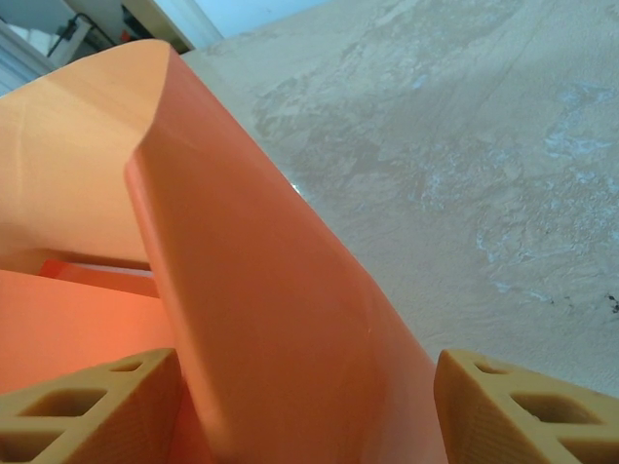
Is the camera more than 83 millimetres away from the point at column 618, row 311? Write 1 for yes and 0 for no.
1

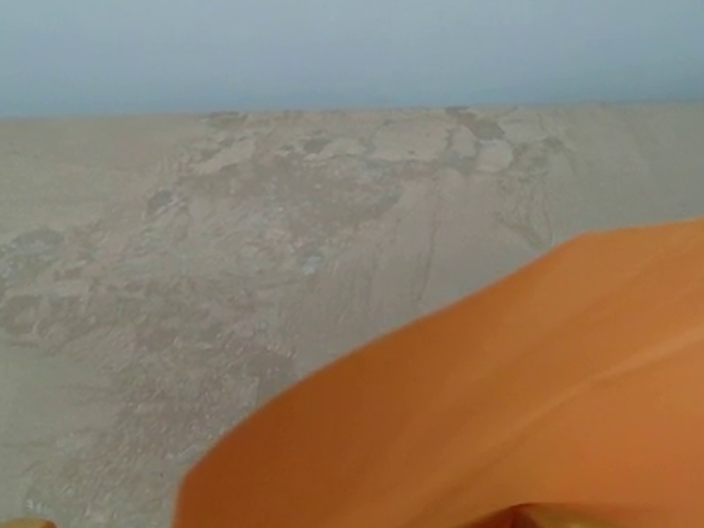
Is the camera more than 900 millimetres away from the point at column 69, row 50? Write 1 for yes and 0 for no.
0

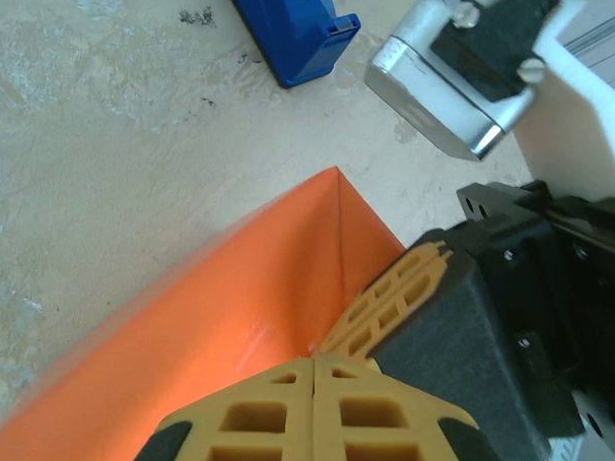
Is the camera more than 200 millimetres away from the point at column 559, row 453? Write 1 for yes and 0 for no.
1

